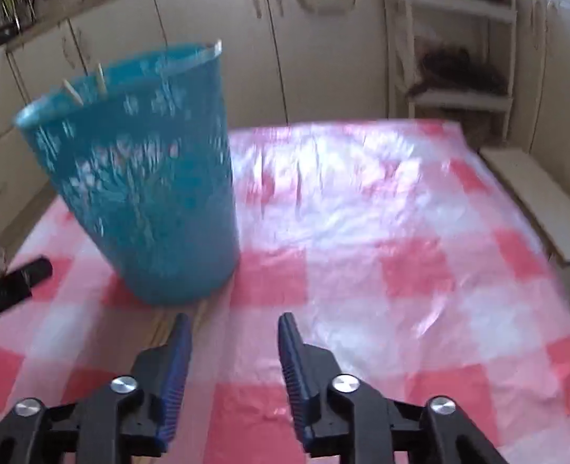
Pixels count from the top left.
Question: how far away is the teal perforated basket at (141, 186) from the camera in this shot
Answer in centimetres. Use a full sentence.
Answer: Looking through the camera, the teal perforated basket at (141, 186) is about 15 cm away.

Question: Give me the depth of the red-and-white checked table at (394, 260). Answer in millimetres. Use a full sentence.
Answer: Measured from the camera, the red-and-white checked table at (394, 260) is 241 mm away.

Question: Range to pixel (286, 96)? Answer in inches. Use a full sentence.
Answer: Relative to the camera, pixel (286, 96) sits at a depth of 42 in.

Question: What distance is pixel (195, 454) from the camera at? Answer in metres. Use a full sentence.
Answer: In this image, the depth of pixel (195, 454) is roughly 0.14 m.

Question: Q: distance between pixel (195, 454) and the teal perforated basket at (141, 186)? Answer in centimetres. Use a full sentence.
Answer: The distance of pixel (195, 454) from the teal perforated basket at (141, 186) is about 15 cm.

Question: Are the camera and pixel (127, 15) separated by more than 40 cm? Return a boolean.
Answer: True

